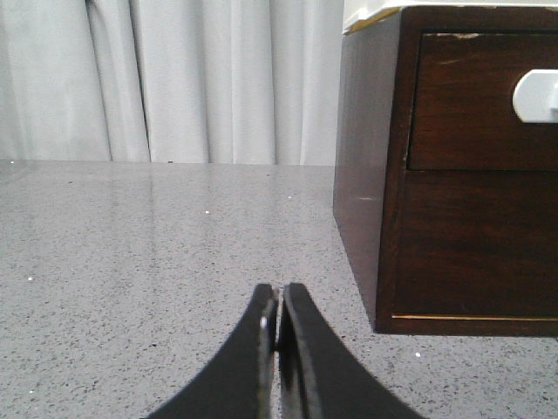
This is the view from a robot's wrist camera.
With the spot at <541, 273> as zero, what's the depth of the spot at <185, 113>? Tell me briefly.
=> 46.0cm more distance.
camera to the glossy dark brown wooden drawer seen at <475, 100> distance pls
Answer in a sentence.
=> It's about 25.3cm away.
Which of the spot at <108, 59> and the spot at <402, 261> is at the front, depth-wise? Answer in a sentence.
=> The spot at <402, 261> is nearer the lens.
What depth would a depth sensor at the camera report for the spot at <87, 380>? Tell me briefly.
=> 25.4cm, roughly.
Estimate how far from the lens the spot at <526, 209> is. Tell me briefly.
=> About 27.1cm.
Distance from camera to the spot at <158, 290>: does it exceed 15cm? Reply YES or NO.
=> YES
